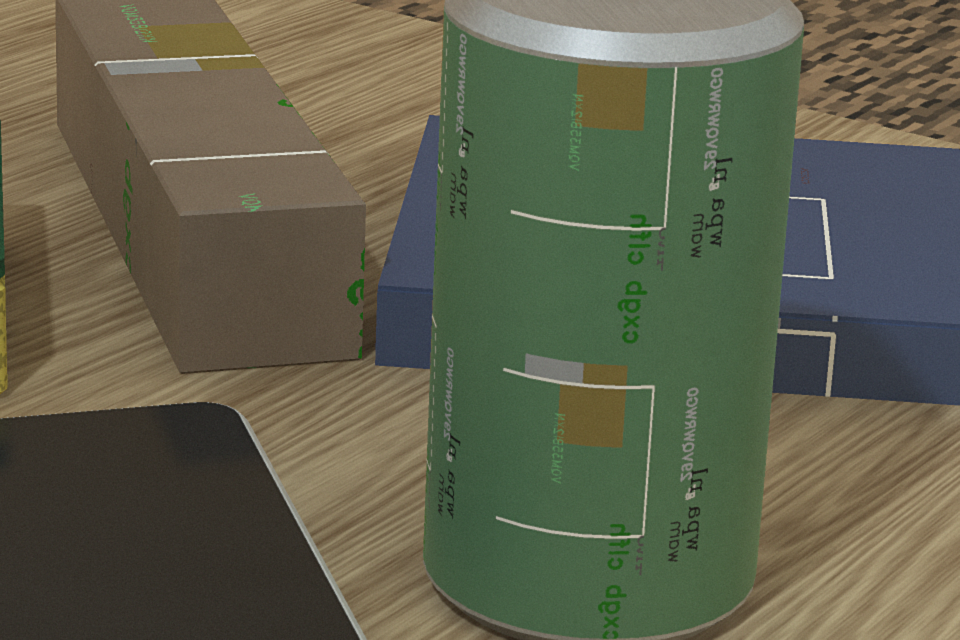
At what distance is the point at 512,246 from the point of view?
514 millimetres

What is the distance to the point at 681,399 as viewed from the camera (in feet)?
1.710

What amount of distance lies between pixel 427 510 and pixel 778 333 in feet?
0.426

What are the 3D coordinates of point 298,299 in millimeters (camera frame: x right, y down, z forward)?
(-42, -5, 657)

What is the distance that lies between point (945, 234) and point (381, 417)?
159 mm

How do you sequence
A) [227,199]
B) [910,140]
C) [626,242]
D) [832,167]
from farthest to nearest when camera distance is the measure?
1. [910,140]
2. [832,167]
3. [227,199]
4. [626,242]

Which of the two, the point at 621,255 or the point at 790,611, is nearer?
the point at 621,255

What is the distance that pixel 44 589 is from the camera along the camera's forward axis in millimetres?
539

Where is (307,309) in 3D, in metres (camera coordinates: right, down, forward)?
(-0.040, -0.002, 0.658)

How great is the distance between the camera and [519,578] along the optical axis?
1.759ft

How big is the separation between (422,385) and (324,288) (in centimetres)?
3.2

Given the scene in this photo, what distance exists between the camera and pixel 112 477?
0.585 meters

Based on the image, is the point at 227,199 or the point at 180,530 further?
the point at 227,199

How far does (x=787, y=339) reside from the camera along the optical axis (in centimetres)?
65.5

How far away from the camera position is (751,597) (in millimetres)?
566

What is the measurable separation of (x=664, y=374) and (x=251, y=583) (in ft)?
0.299

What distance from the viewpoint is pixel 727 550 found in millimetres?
542
